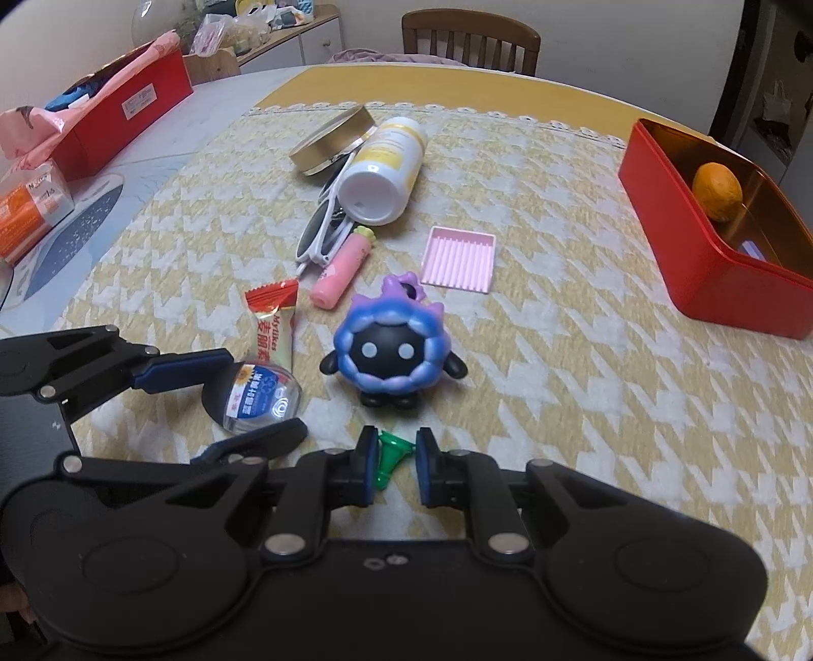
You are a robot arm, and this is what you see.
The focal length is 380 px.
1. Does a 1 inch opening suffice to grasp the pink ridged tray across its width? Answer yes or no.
no
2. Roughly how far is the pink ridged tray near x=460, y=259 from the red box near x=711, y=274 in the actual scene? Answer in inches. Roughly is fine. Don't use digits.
six inches
